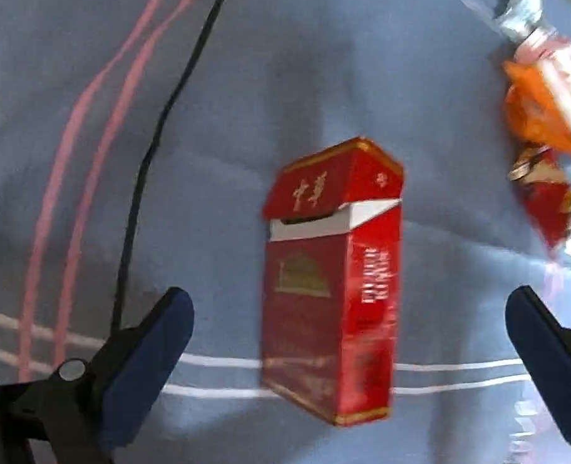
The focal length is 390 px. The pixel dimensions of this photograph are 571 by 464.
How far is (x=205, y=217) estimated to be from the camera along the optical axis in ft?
0.487

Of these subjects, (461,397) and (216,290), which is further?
(461,397)

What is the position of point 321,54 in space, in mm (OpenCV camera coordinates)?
(16, -90, 180)

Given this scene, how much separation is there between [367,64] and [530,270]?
199 millimetres

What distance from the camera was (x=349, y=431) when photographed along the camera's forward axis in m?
0.169

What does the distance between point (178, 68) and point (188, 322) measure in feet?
0.329

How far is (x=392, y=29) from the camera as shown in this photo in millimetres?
206

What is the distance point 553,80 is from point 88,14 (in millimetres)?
318

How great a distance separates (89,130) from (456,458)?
26.8 centimetres

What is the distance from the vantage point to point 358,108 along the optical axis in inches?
7.39

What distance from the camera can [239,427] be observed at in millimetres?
146

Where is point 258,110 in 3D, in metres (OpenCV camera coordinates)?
(-0.012, -0.052, 0.162)

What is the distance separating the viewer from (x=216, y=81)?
0.154 meters

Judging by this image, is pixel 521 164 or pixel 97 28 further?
pixel 521 164

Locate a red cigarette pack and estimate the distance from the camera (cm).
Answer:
(335,282), 11.7 cm

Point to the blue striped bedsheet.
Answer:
(19, 62)

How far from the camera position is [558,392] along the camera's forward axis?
7.0 centimetres

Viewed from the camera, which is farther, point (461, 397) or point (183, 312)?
point (461, 397)

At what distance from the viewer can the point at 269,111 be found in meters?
0.164
